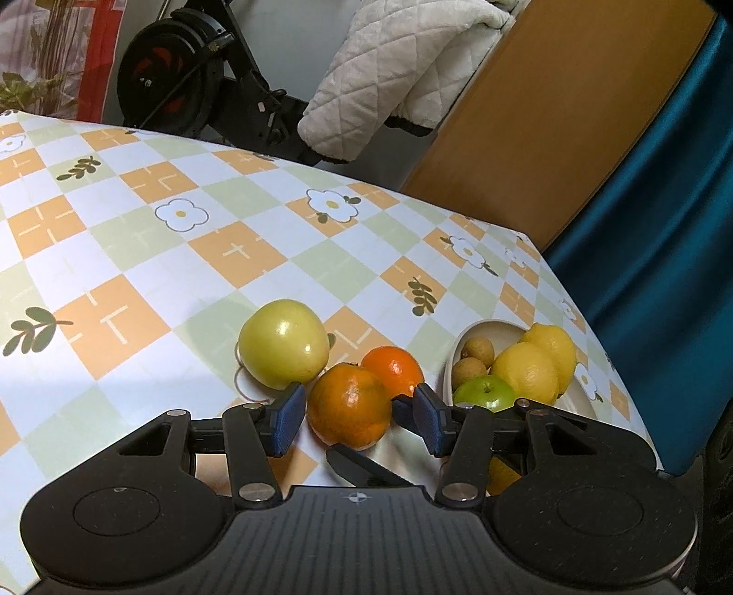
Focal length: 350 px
Compute the depth of pixel <447, 382> in camera coordinates. Give it in cm. 21.4
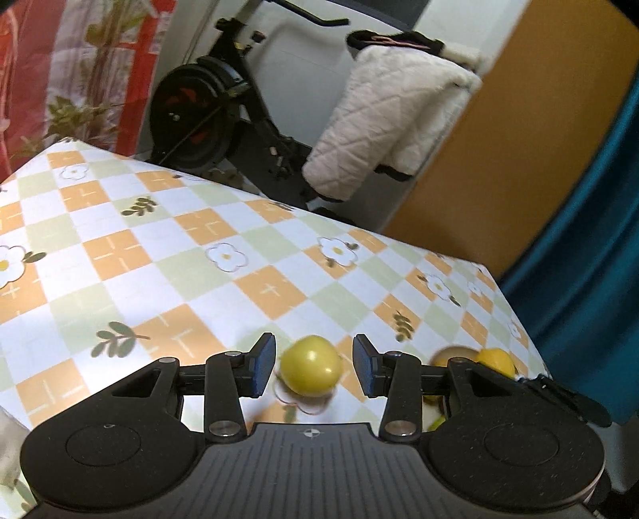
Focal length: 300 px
Compute the depth of pixel <100, 311> in camera coordinates. Give it in cm. 19.4
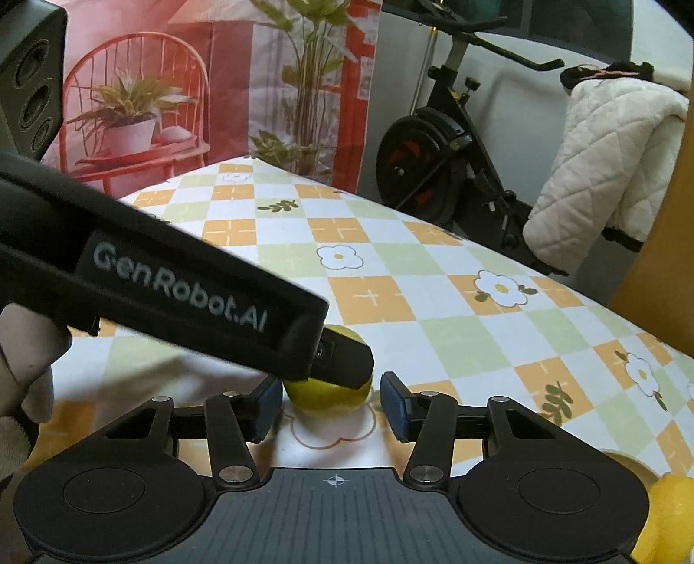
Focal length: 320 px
Compute the depth of pixel <204, 364> in camera coordinates. Give it in cm. 18.8
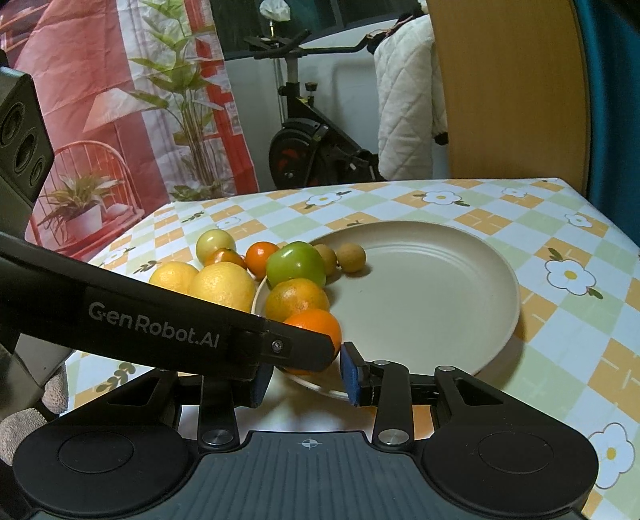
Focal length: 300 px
Compute the depth of pixel <162, 202> in camera coordinates. Give it in cm. 101.5
